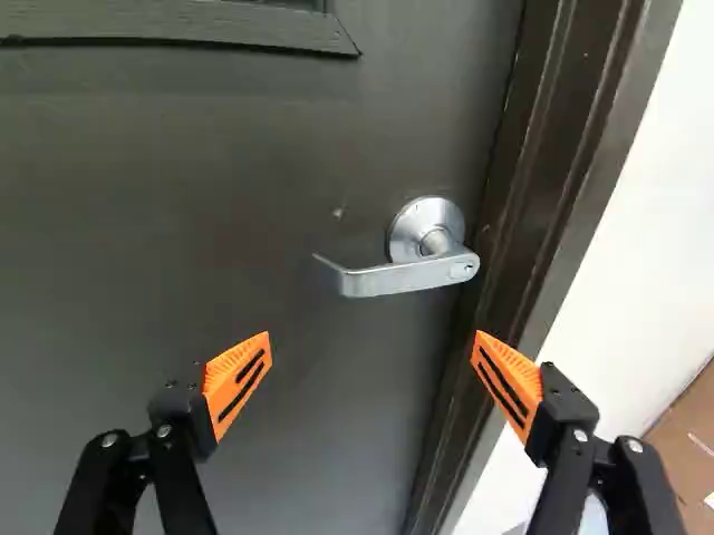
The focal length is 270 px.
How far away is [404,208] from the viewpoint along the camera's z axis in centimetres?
25.2

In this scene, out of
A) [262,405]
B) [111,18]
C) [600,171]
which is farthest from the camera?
[262,405]

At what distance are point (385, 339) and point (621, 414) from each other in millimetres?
612

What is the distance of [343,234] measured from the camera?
24.8 cm

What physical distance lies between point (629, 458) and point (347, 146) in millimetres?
237

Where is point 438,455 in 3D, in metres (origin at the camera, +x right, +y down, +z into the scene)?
(0.123, 0.303, 0.453)

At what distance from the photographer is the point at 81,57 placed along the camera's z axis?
0.477 ft

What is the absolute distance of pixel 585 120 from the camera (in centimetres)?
18.7

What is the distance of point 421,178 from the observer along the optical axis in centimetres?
24.6

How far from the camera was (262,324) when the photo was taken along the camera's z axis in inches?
10.52

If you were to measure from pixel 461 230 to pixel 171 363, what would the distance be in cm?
31.8

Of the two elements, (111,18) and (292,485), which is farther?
(292,485)

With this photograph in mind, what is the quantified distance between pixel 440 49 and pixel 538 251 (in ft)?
0.60

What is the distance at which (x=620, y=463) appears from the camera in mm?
96

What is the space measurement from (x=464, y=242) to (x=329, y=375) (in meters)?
0.23

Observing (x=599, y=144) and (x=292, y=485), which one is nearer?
(x=599, y=144)

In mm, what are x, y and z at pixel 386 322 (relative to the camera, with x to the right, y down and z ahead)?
(23, 53, 319)

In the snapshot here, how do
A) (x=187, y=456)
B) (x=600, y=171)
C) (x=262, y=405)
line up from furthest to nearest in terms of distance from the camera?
1. (x=262, y=405)
2. (x=600, y=171)
3. (x=187, y=456)

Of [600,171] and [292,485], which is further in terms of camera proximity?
[292,485]

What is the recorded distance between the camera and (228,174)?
0.20 m

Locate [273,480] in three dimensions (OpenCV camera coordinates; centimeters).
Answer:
(-14.2, 31.1, 40.4)

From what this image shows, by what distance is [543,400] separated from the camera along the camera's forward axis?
11.7 centimetres

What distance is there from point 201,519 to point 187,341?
21.2cm
